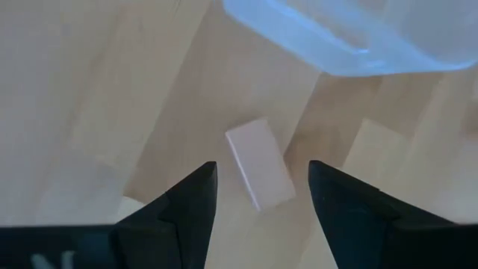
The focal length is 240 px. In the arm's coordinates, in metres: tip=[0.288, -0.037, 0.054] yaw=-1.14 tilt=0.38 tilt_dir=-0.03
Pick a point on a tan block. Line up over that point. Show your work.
Tan block: pixel (261, 173)
Where the gripper would land: (238, 158)
Offset right in the image ≈ 0.017 m
Offset up in the image ≈ -0.012 m
Image right, in the arm's axes = (cos(yaw), sin(yaw)) = (cos(-1.14), sin(-1.14)) = (0.418, -0.909)
Image up, in the arm's axes = (-sin(yaw), cos(yaw)) = (0.909, 0.418)
Move = offset right × image right + offset up × image up = 0.017 × (0.418, -0.909) + (-0.012) × (0.909, 0.418) = (-0.004, -0.020) m
Goal = tip + move = (0.288, -0.037) + (-0.004, -0.020) = (0.284, -0.057) m
Distance to move = √((-0.004)² + (-0.020)²) = 0.02040 m
Already lined up (within 0.02 m)? 0.02040 ≥ 0.02, so no
